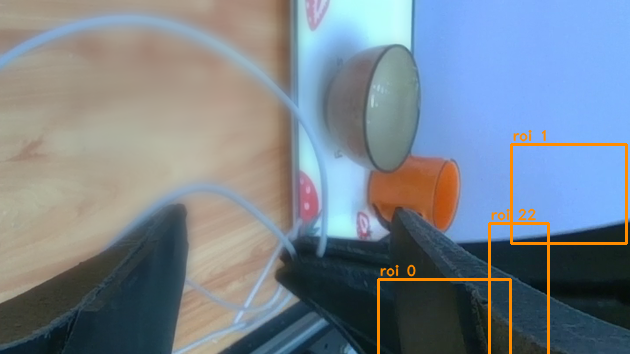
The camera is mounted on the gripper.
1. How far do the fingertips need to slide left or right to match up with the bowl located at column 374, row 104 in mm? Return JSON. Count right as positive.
{"right_mm": 77}
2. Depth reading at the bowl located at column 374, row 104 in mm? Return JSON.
{"result_mm": 541}
